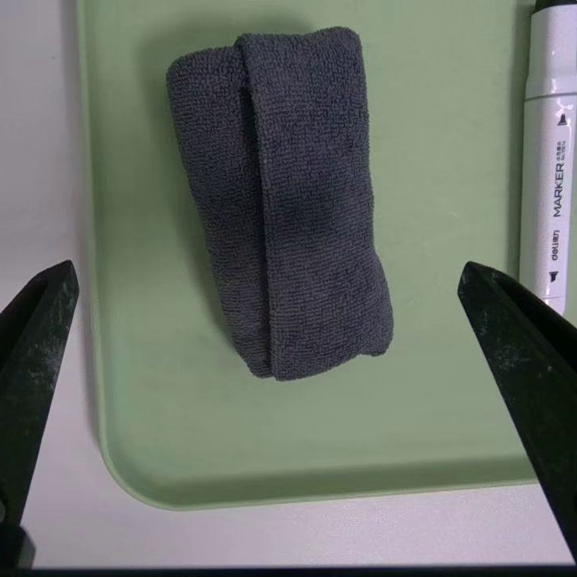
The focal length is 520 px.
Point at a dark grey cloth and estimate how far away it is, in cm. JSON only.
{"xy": [268, 94], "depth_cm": 15.4}
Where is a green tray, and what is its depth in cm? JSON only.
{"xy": [218, 437], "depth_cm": 22.6}
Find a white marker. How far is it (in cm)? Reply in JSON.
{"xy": [550, 105], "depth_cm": 19.7}
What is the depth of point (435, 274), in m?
0.222
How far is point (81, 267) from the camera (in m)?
0.205
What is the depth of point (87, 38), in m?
0.188
